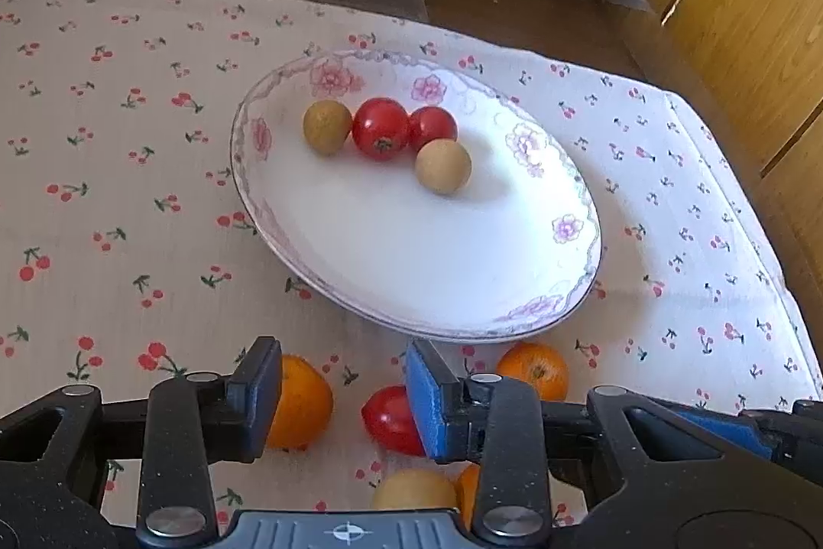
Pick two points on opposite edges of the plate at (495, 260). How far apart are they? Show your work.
True span ~ 18.3 cm
Opposite edges: (241, 104), (589, 287)
Span in the image = sqrt((589 - 241)**2 + (287 - 104)**2) = 393 px
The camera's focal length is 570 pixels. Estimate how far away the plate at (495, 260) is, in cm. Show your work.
Depth = focal length * true span / span in the image = 570 * 18.3 / 393 = 26.5 cm
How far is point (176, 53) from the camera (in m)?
0.33
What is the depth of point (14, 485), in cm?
6.0
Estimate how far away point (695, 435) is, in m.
0.07
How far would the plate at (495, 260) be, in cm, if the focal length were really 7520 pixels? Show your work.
Depth = focal length * true span / span in the image = 7520 * 18.3 / 393 = 350.2 cm
